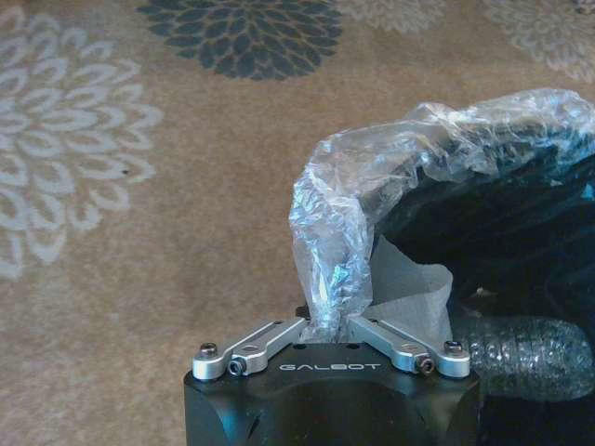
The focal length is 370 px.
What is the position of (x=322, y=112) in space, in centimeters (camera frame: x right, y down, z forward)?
(3.9, -19.5, 62.0)

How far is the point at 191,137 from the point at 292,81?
214 mm

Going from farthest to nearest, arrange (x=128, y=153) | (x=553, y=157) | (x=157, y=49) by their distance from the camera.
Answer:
(x=157, y=49)
(x=128, y=153)
(x=553, y=157)

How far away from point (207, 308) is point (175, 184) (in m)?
0.179

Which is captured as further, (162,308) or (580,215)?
(162,308)

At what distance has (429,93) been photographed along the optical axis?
2.316 ft

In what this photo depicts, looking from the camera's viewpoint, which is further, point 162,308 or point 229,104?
point 229,104

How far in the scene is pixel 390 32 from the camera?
0.758 meters

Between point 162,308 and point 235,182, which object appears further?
point 235,182

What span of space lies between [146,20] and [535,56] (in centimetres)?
84.6

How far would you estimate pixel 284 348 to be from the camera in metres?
0.154

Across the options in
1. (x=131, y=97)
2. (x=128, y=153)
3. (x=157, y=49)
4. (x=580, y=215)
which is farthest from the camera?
(x=157, y=49)

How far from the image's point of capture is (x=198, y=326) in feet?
1.420

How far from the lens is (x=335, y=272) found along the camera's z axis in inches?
6.57

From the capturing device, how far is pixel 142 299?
431 mm

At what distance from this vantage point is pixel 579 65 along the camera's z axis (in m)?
0.877

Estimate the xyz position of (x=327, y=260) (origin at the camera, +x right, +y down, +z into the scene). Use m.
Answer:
(0.013, 0.015, 0.167)

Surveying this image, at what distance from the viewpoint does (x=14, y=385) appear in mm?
368

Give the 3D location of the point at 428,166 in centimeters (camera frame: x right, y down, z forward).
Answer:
(6.3, -3.0, 17.9)

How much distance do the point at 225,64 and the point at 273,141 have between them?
0.170 metres

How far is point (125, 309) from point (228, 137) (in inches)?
11.12

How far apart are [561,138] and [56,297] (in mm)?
482

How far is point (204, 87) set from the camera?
22.99 inches
